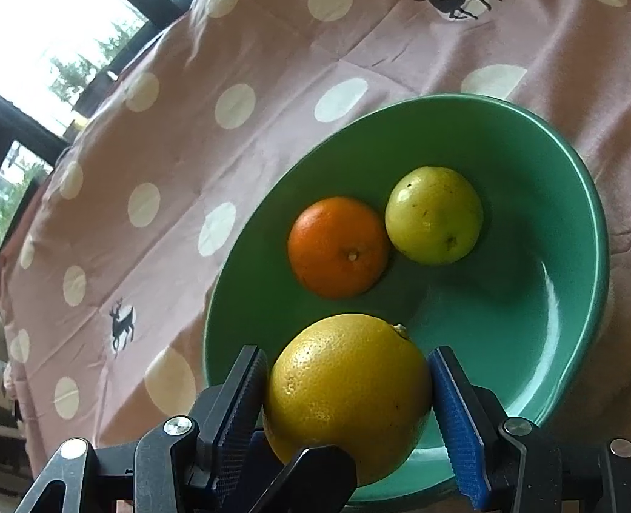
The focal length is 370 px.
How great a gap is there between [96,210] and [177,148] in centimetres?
18.2

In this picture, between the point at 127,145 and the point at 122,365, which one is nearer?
the point at 122,365

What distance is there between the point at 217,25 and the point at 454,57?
1.237 feet

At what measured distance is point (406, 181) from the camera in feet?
0.627

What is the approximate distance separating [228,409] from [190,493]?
25mm

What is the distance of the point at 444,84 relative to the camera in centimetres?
27.8

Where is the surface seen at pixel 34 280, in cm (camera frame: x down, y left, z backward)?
(4.4, 53.8, -56.6)

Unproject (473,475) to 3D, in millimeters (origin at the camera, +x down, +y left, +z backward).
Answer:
(48, -33, -66)

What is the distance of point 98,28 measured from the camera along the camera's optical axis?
918mm

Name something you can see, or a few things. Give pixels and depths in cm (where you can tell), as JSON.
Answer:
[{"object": "smaller yellow-green fruit", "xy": [434, 214], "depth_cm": 17.7}, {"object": "green bowl", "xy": [575, 268]}, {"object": "large yellow citrus fruit", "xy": [347, 392], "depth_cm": 9.3}, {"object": "pink cloth", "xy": [622, 25], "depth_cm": 19.7}]

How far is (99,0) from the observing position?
84.6 centimetres

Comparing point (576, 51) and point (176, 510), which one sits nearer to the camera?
point (176, 510)

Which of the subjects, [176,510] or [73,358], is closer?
[176,510]

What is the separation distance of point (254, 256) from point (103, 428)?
12.16 inches

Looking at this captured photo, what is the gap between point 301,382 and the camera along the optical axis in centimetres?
9.9

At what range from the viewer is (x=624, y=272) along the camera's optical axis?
0.139 metres

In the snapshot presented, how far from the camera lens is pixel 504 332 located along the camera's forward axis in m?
0.165

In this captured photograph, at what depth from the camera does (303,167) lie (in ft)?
0.746
